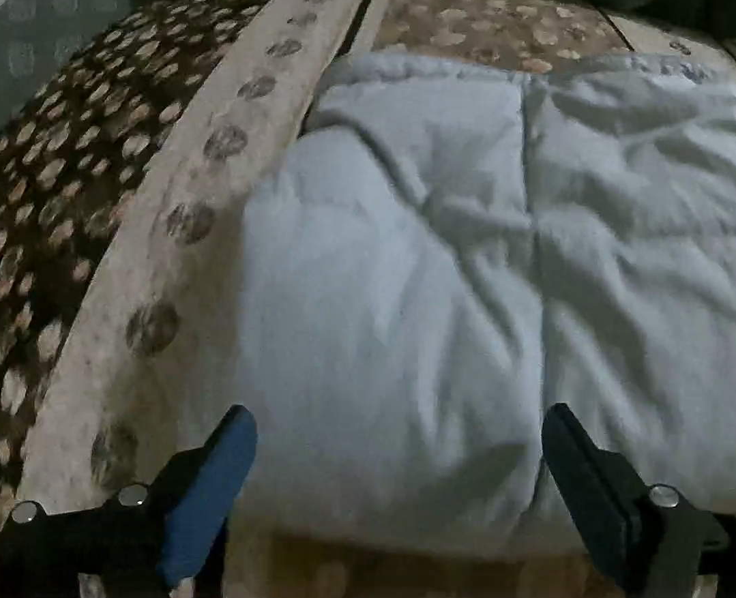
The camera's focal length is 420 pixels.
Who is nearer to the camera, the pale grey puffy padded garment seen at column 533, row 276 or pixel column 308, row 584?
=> pale grey puffy padded garment seen at column 533, row 276
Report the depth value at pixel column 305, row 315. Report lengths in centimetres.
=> 17.4
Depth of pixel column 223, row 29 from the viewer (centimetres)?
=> 59.2
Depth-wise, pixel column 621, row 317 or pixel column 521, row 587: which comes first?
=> pixel column 621, row 317
